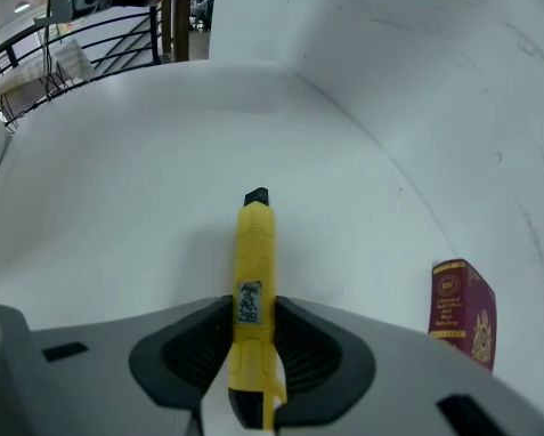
The straight-line distance between the knife located at 253,276 and pixel 157,138 is 186 mm.
Seen from the camera, the knife located at 253,276 lies at a depth of 108 mm.
Checking pixel 331,177 against pixel 290,356, the farther from the camera turns out to be pixel 331,177.
The distance from the camera to pixel 275,67 comes out to 346 mm.
Checking pixel 194,128 against pixel 358,281, the farther from the camera turns out to be pixel 194,128.
